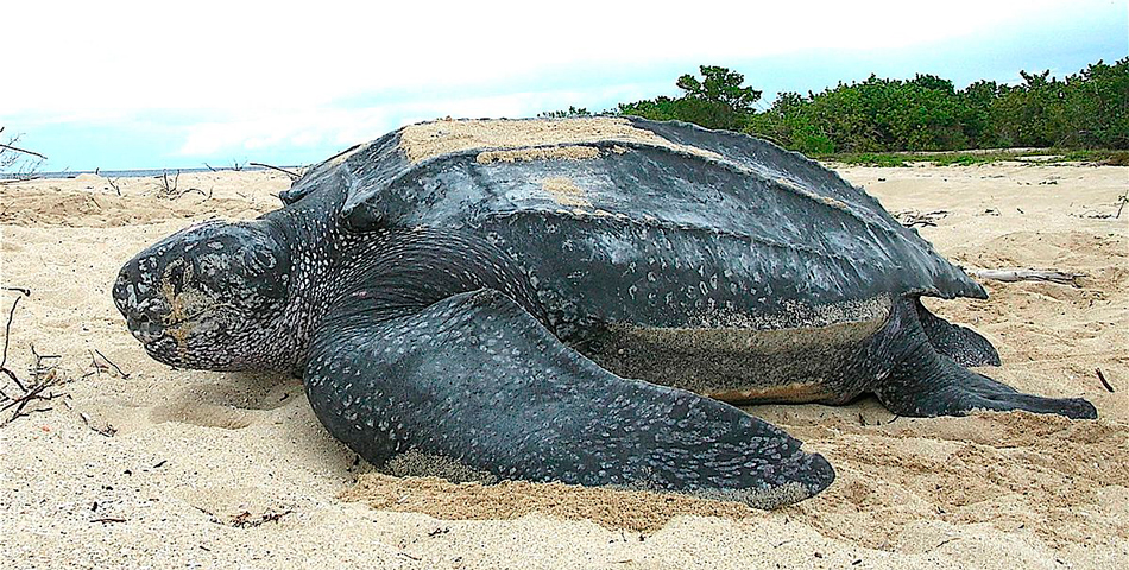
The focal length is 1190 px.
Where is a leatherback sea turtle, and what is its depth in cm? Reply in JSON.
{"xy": [576, 303], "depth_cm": 202.1}
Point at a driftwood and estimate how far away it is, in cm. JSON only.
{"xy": [1027, 276], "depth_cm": 334.9}
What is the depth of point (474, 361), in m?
1.820
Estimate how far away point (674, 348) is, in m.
2.064
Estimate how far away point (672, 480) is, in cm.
168.8
